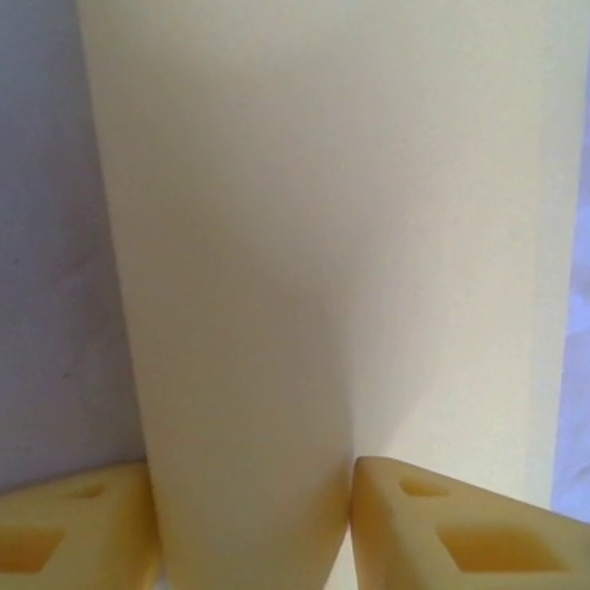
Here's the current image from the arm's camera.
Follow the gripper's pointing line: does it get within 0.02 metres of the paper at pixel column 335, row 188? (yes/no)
no

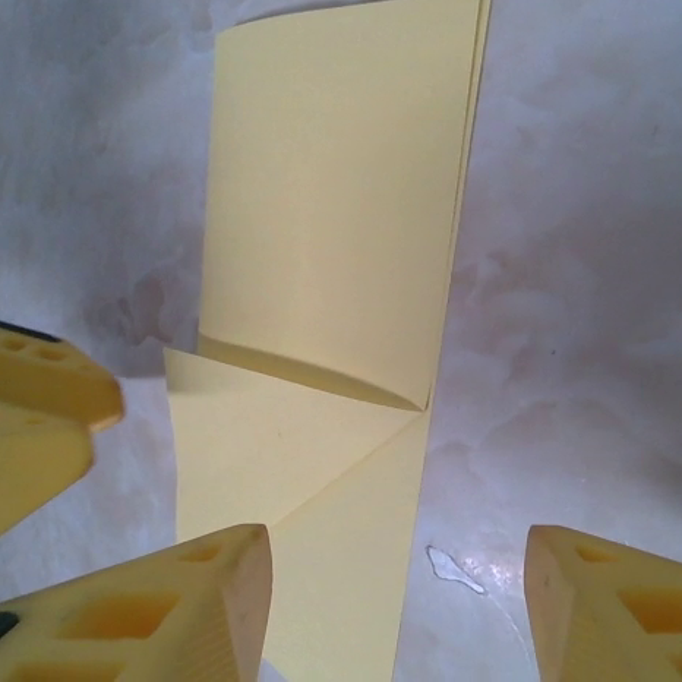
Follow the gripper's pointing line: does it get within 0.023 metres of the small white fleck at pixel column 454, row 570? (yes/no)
no

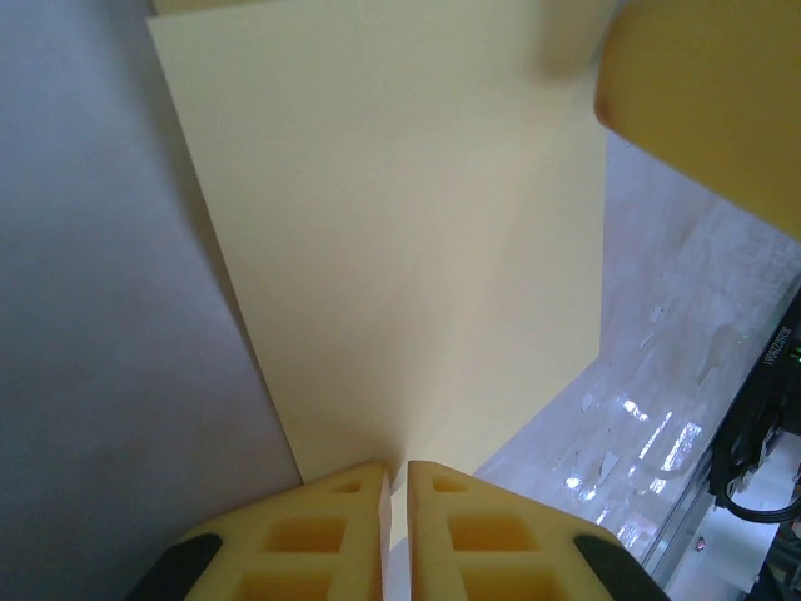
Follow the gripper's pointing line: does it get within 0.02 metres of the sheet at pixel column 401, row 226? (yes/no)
no

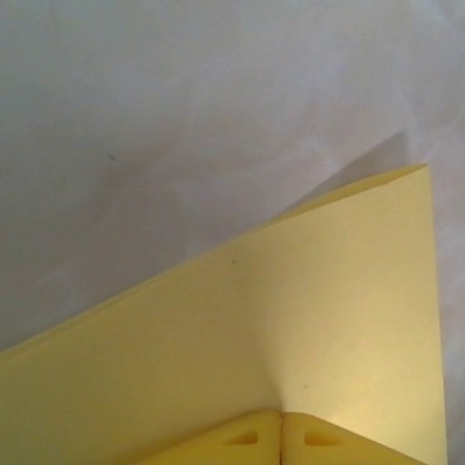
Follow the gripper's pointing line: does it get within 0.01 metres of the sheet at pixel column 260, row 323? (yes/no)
no

